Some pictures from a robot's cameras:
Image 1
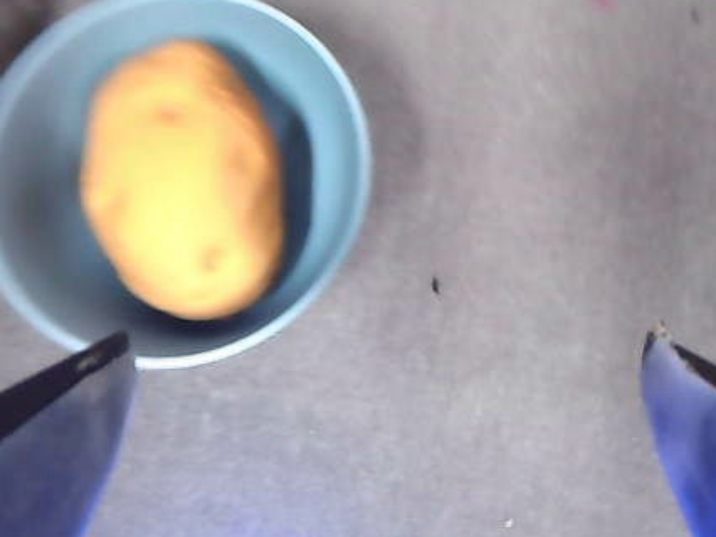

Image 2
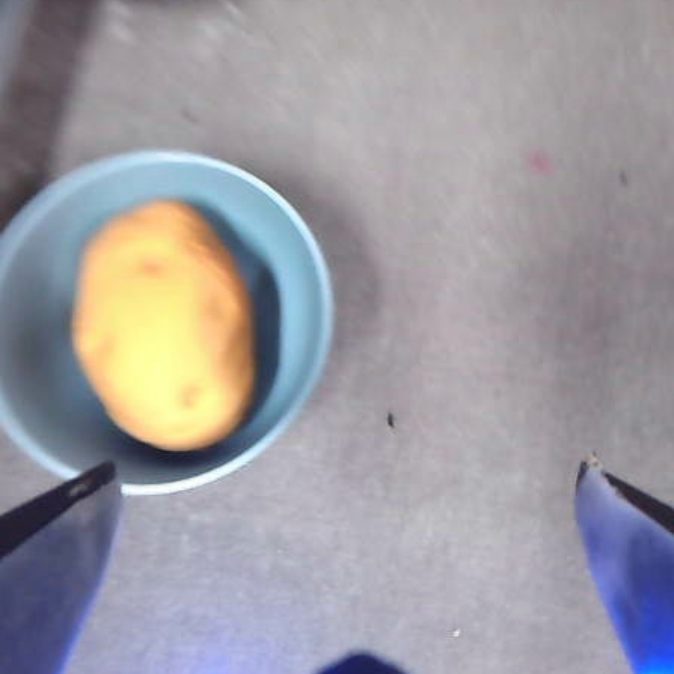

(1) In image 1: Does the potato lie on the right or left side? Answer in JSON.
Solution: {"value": "left"}
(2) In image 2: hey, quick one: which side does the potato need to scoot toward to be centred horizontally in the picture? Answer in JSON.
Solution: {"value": "right"}
